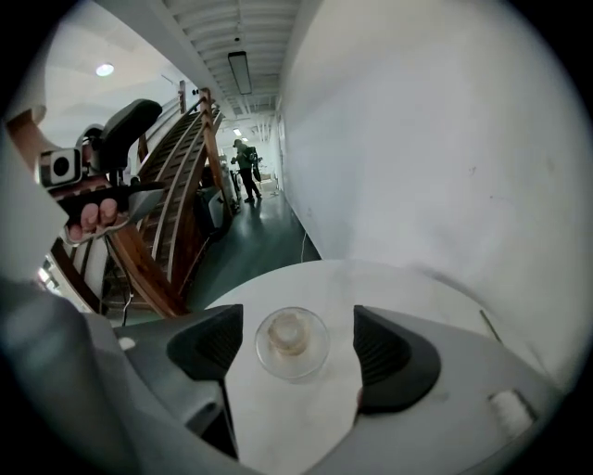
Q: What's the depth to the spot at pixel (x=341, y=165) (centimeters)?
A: 68.9 cm
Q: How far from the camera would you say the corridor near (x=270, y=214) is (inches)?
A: 103.1 in
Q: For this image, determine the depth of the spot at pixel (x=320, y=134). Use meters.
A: 0.851 m
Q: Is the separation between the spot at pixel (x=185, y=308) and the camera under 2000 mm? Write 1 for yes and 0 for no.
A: 1
